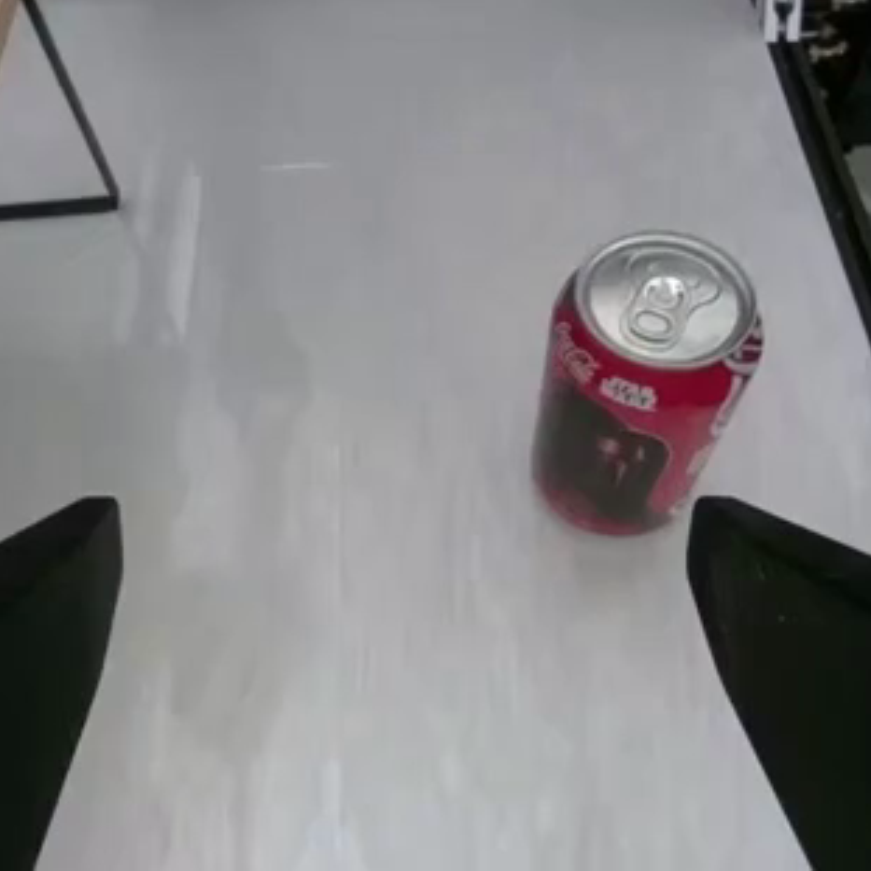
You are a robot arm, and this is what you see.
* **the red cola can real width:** 61 mm
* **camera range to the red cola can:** 275 mm
